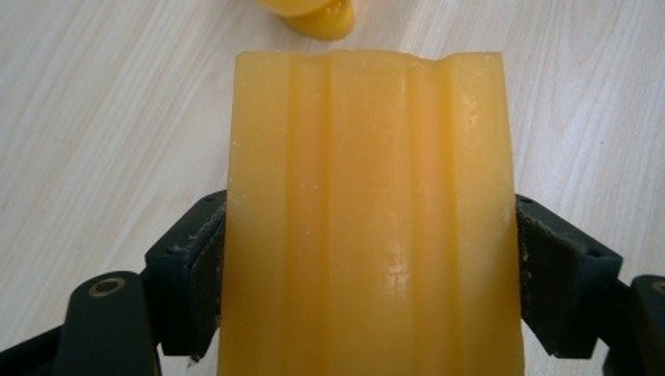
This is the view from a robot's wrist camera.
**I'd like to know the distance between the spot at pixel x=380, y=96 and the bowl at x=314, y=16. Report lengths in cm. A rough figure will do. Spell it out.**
twelve centimetres

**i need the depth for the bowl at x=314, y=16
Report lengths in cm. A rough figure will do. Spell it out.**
eighteen centimetres

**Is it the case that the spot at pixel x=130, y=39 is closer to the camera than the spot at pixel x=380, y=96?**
nope

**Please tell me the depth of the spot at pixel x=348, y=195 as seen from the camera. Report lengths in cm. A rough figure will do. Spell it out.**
eight centimetres

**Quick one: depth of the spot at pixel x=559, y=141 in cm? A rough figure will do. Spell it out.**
seventeen centimetres

